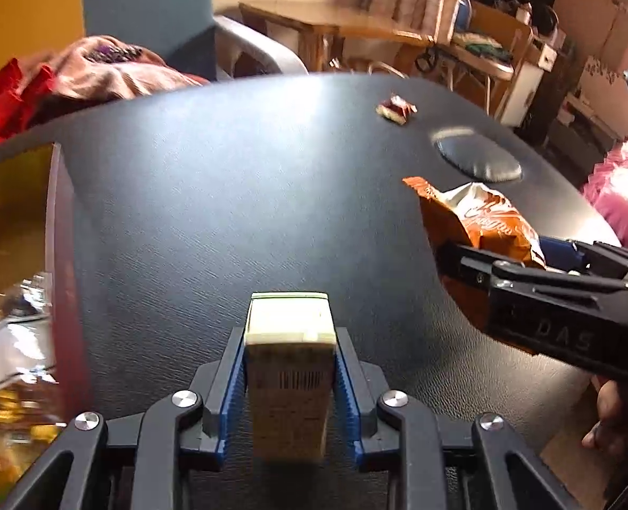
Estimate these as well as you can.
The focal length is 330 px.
How far from the camera would you say point (195,425) is? Tell me briefly.
Answer:
Roughly 7.0 cm.
How far into the scene is point (77,290), counting from the camera? Tell me briefly.
Answer:
Point (77,290) sits about 18.1 cm away.
Give the depth of point (503,86) relative to the camera. Tell me briefly.
Answer:
Roughly 149.6 cm from the viewpoint.
need distance point (550,370) to point (211,415)
Tell me briefly.
Answer:
Estimated: 25.5 cm.
the depth at point (211,415)? Tell me briefly.
Answer:
Approximately 7.0 cm.
How far away does point (550,370) sit from the point where this was shot? Tell me briefly.
Answer:
I'd say 19.9 cm.
Camera distance of point (300,71)? Tell me briefly.
Answer:
56.3 cm or so.
